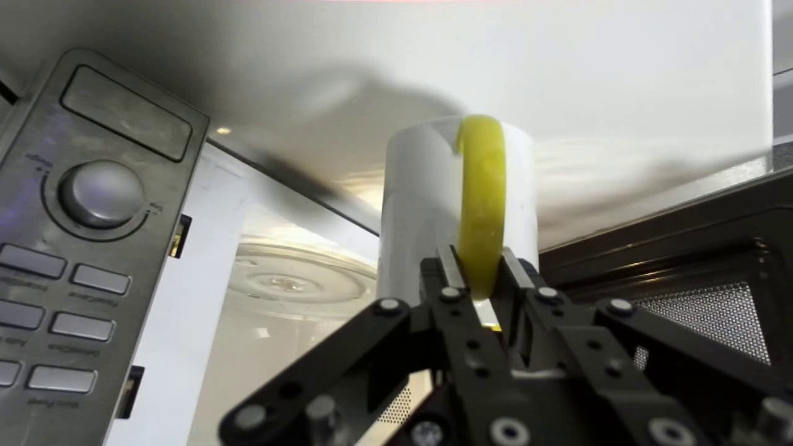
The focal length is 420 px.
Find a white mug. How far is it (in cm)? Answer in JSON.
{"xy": [422, 204], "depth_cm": 17.8}
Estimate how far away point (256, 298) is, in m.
0.531
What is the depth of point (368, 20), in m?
0.205
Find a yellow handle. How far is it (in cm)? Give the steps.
Location: (483, 192)
Edge pixels: (481, 115), (482, 299)
Size in pixels = sqrt((482 - 481)^2 + (299 - 115)^2) = 184 px
Physical size: about 7.2 cm
Distance = focal length * physical size / size in pixels = 420 * 7.2 / 184 = 16.4 cm
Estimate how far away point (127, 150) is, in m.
0.219
